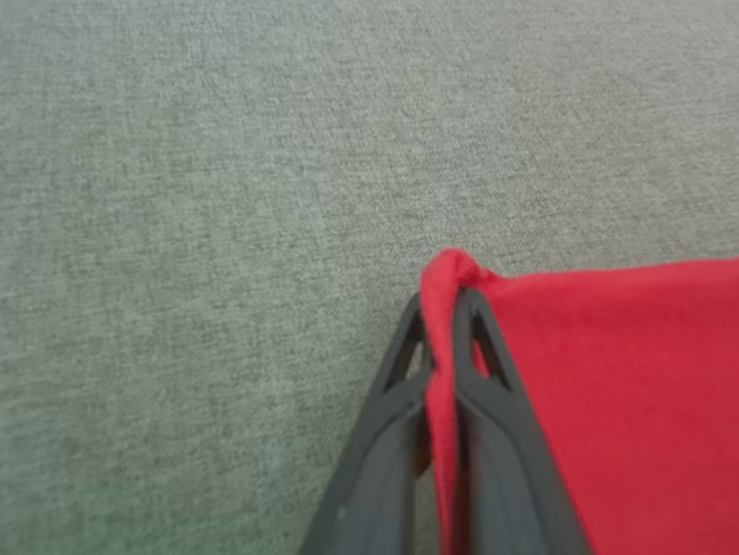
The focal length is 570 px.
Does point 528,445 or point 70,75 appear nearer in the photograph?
point 528,445

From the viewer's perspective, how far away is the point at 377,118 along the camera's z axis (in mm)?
146

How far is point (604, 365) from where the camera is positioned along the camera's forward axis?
0.373ft

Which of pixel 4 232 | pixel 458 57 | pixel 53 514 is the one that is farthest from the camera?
pixel 458 57

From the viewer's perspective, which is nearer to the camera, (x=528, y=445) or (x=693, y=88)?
(x=528, y=445)

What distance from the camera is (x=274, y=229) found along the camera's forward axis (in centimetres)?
12.5

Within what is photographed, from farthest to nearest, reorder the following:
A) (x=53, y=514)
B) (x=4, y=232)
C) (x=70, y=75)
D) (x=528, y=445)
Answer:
(x=70, y=75), (x=4, y=232), (x=53, y=514), (x=528, y=445)

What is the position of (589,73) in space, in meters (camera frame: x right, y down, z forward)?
(0.071, -0.066, 0.171)

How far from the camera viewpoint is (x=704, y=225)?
142mm

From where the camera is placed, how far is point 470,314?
9.3cm

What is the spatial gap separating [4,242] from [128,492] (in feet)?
0.186

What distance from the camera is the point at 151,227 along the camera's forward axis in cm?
12.1

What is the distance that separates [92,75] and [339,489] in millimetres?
125

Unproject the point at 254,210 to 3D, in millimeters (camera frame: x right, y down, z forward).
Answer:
(-25, -15, 126)

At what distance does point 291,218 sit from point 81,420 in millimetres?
55

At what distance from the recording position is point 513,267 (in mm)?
127

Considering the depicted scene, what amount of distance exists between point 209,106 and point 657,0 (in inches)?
7.32

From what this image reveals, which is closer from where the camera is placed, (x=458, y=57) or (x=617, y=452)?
(x=617, y=452)

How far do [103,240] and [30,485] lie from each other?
47 millimetres

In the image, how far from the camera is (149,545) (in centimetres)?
9.3

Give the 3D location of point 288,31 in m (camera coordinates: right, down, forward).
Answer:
(-0.024, -0.072, 0.163)

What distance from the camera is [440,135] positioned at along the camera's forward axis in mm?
146
